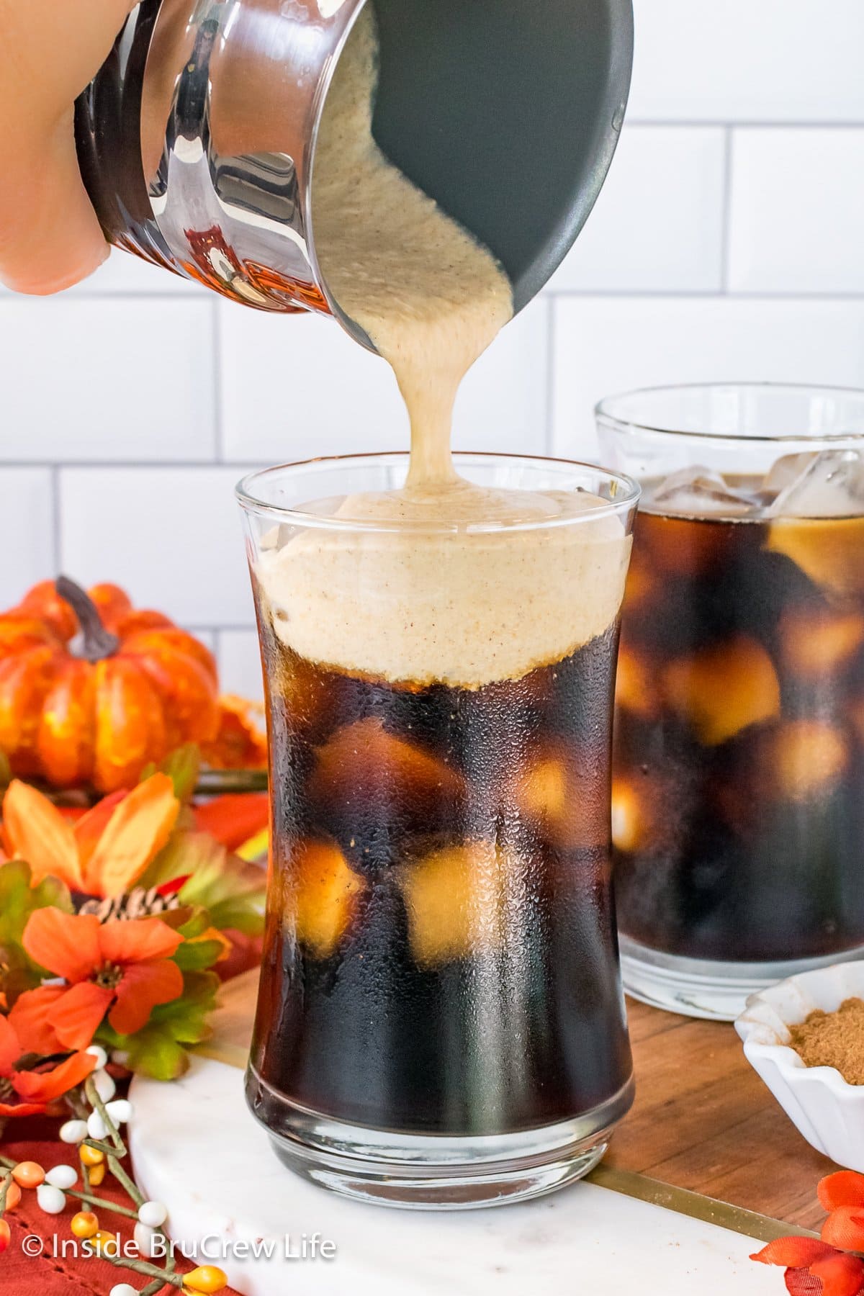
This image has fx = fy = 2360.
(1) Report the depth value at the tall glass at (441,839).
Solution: 44.2 centimetres
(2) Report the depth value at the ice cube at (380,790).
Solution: 44.3 centimetres
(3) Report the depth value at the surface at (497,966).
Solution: 44.8 centimetres
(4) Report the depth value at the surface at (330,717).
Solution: 44.8 centimetres
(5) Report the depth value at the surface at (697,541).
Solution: 51.5 centimetres
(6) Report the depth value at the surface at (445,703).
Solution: 43.9 centimetres
